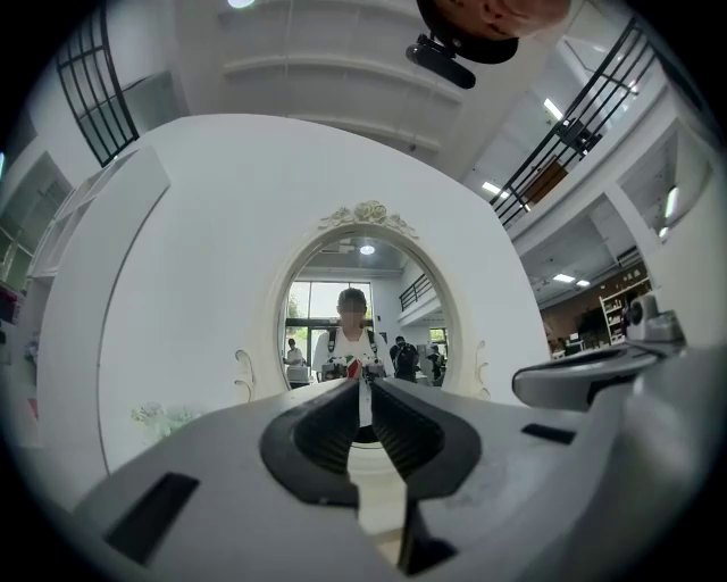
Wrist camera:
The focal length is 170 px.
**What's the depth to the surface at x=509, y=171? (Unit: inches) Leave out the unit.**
141.2

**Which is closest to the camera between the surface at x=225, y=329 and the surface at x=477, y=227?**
surface at x=225, y=329

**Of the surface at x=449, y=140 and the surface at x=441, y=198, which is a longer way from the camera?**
surface at x=449, y=140

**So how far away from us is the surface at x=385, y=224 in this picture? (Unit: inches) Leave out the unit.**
19.9

